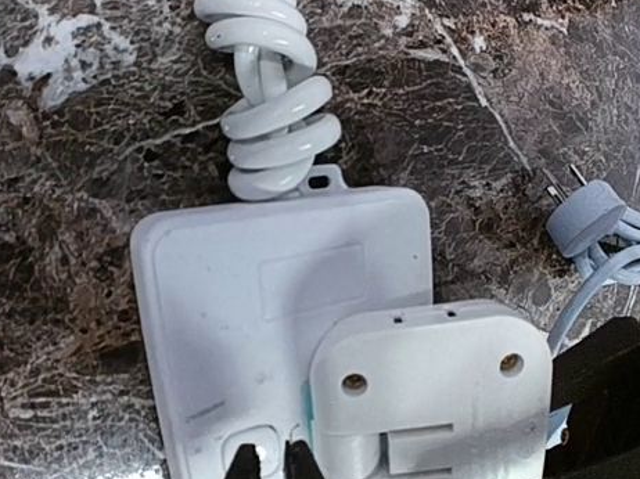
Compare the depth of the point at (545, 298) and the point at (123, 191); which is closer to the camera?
The point at (123, 191) is the nearer one.
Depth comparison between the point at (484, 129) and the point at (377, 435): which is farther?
Farther: the point at (484, 129)
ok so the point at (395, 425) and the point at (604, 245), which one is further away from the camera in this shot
The point at (604, 245) sits farther back.
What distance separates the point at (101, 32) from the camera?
Close to 11.1 cm.
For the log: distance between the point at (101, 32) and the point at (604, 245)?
Estimated: 23.4 cm.
